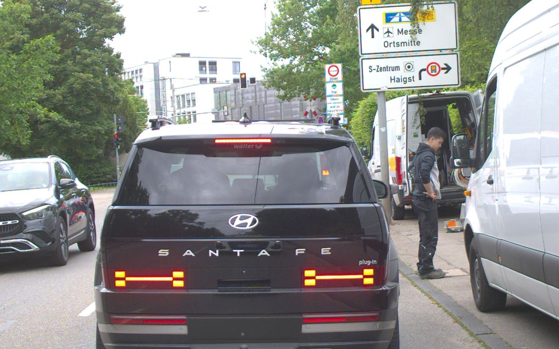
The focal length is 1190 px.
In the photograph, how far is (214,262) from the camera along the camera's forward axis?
651 cm

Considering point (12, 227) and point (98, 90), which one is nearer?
point (12, 227)

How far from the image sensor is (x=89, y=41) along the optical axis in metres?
60.2

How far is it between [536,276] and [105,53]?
53.1 m

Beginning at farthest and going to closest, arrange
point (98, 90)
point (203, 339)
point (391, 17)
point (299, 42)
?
point (299, 42), point (98, 90), point (391, 17), point (203, 339)

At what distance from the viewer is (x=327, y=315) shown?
22.0 feet

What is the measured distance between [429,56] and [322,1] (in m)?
41.0

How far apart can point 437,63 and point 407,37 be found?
80 cm

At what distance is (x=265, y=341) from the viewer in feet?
21.9

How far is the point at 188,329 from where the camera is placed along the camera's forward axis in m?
6.67

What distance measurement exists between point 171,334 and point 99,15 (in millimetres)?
56074

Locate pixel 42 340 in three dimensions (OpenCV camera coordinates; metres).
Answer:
(-1.97, 1.37, 9.90)

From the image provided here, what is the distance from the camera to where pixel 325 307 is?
6.62 metres

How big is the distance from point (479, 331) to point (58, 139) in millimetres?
52609

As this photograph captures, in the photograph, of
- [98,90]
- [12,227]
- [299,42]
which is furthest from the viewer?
[299,42]

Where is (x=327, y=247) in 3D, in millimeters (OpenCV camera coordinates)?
(271, 410, 6693)

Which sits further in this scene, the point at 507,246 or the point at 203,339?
the point at 507,246

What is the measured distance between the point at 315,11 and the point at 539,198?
5674 centimetres

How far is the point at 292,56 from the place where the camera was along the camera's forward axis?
63664mm

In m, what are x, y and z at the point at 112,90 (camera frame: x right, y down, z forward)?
(-8.45, -4.25, 60.39)

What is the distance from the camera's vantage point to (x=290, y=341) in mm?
6659

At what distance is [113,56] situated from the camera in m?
60.1

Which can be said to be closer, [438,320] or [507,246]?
[507,246]
